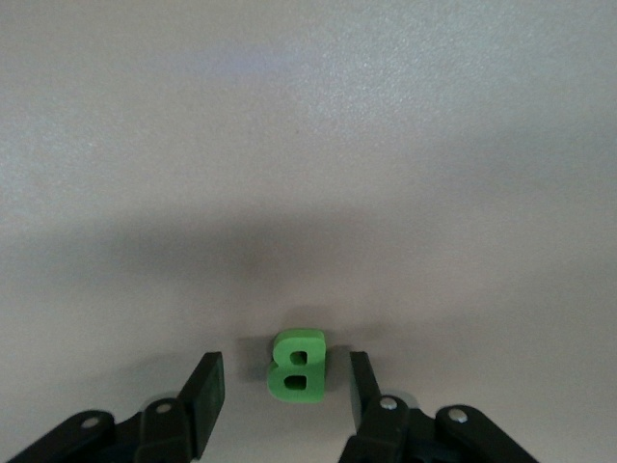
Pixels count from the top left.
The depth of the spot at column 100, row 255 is 16 centimetres.
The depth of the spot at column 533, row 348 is 16 centimetres.
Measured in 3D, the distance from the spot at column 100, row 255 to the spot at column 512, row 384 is 19 centimetres.
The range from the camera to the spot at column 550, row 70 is 14 centimetres.
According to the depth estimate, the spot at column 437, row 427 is 11 centimetres from the camera.
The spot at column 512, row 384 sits 17 centimetres from the camera.
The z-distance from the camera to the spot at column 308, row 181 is 15 centimetres.
